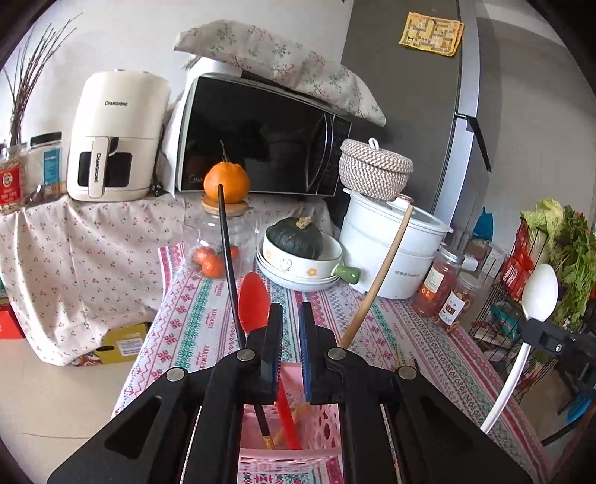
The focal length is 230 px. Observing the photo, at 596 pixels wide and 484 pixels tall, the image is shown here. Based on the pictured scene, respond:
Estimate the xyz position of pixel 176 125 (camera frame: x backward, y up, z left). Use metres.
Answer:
(-0.390, 0.269, 0.244)

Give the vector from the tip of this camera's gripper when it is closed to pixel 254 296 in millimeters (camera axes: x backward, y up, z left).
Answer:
(-24, 3, 25)

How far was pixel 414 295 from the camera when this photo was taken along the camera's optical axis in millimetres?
481

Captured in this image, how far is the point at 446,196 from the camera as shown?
563mm

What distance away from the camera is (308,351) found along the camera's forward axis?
82 mm

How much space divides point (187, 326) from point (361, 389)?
28.3cm

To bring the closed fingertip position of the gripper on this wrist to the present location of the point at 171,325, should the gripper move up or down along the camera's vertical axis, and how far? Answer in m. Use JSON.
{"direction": "down", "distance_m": 0.067}

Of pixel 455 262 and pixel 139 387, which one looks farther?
pixel 455 262

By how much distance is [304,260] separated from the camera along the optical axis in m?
0.375

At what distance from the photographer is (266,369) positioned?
0.245 ft

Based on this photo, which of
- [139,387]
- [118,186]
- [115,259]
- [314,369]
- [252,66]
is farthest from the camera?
[115,259]

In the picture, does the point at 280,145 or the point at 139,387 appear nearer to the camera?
the point at 139,387

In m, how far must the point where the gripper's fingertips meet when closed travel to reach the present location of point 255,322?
0.032

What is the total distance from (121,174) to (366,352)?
57.5 centimetres

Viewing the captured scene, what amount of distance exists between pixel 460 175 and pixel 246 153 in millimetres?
607

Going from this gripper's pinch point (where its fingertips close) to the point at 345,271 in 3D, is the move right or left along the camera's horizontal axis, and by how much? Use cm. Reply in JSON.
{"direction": "right", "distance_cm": 9.6}

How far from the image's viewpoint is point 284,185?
58.3 centimetres

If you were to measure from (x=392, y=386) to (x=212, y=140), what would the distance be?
483 millimetres

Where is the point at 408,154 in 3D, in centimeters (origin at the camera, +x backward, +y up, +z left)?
(-64.4, 32.5, -39.4)

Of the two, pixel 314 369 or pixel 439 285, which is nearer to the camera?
pixel 314 369

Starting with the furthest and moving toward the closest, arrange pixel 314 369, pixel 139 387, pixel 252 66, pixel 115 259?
pixel 115 259, pixel 252 66, pixel 139 387, pixel 314 369

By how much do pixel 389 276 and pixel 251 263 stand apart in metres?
0.278

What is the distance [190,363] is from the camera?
230mm

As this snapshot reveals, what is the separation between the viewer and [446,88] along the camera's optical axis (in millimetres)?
464

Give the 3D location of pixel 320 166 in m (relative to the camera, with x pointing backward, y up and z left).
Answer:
(-0.569, 0.222, -0.076)

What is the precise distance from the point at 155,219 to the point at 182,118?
0.232 metres

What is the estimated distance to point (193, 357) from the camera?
0.239 metres
